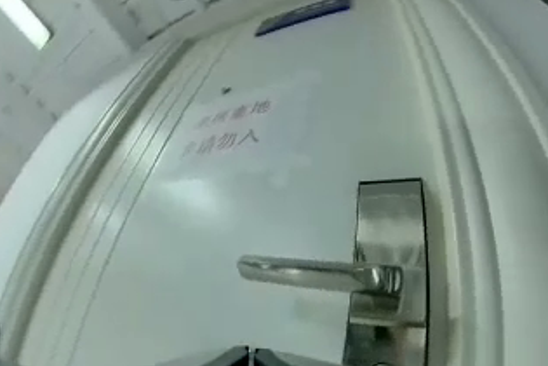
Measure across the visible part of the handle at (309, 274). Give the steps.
Real span ≈ 13.1 cm
Edges: (238, 269), (401, 282)
Span in the image = √((401 - 238)² + (282 - 269)²) = 164 px
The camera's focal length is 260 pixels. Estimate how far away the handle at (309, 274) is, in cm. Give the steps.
Depth = focal length · real span / span in the image = 260 · 13.1 / 164 = 20.8 cm
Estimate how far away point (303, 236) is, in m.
0.29
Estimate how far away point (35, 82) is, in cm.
219.7
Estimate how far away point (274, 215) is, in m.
0.33
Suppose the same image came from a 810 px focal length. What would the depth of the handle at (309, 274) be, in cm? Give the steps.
Depth = focal length · real span / span in the image = 810 · 13.1 / 164 = 64.7 cm
